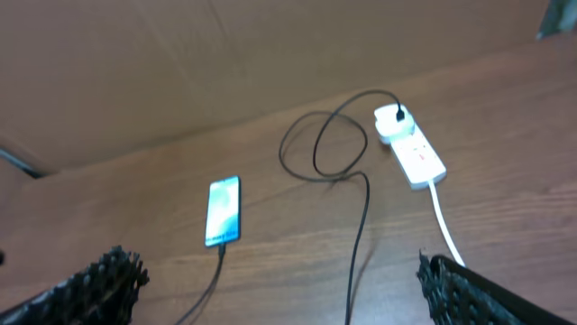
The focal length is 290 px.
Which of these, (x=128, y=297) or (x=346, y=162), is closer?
(x=128, y=297)

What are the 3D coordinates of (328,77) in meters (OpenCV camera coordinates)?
(0.106, -0.207, 0.720)

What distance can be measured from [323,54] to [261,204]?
37.0 centimetres

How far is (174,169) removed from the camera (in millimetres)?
773

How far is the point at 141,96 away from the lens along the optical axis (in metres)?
0.752

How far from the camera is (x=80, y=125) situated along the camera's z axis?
83.2cm

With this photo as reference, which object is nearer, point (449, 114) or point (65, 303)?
point (65, 303)

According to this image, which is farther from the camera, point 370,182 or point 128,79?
point 128,79

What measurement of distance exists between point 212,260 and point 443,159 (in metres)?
0.473

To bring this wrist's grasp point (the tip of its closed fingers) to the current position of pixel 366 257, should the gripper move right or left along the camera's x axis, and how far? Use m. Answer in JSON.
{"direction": "right", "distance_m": 0.130}

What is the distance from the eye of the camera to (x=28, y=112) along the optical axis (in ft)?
2.615

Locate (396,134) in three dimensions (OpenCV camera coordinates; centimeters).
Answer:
(21.0, -5.0, 55.6)

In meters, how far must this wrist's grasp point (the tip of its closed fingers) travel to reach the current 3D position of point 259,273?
0.447

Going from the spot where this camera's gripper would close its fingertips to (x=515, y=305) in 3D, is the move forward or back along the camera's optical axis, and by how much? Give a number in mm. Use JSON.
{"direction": "back", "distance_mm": 32}

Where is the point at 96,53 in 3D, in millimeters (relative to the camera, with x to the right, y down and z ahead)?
(-431, -246, 662)

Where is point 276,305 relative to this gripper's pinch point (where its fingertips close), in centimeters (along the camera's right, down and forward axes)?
(-1.5, 19.5, 37.0)

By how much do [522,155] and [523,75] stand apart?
0.222 m

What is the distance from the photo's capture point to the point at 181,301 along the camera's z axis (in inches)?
20.54

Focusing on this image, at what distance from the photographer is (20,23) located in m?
0.609

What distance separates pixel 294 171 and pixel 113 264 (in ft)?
1.831

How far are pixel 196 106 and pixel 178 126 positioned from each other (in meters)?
0.100

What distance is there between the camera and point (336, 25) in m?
0.627

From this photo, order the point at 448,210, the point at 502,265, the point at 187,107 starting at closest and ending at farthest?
the point at 502,265 → the point at 448,210 → the point at 187,107

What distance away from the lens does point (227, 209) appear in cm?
61.3

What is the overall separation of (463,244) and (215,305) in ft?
1.345

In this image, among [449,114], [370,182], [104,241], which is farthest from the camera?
[104,241]

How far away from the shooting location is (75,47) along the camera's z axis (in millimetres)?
650
